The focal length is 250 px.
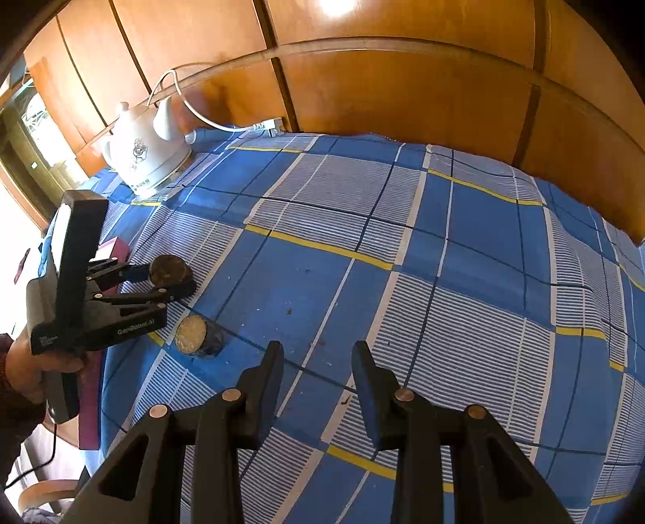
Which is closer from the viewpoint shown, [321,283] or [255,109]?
[321,283]

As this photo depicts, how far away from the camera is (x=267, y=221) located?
0.27 m

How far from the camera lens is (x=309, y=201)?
26.9cm

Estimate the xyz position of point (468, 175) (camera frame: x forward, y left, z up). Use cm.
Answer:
(25.6, -19.5, 13.8)

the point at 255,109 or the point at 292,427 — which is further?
the point at 255,109

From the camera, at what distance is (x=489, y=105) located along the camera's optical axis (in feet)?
0.69

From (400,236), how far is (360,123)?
239mm

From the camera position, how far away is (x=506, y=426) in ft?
0.40

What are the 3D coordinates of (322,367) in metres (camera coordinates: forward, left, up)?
(0.179, -0.004, -0.065)

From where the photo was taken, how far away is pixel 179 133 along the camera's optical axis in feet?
1.13

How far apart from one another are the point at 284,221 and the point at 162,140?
30.1 centimetres

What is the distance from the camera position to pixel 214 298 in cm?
22.8

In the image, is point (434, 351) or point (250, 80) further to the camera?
point (250, 80)

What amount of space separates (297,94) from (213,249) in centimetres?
29.6

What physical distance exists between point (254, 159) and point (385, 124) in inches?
8.39

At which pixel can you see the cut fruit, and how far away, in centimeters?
(194, 335), 18.1 centimeters

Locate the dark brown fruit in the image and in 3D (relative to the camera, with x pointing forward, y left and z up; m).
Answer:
(167, 269), at (0.224, 0.155, 0.013)

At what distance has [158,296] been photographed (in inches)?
7.09

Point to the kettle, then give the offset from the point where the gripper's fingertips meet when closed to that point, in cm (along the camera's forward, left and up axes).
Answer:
(143,155), offset (17.8, 30.0, 25.3)

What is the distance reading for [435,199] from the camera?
0.24 meters
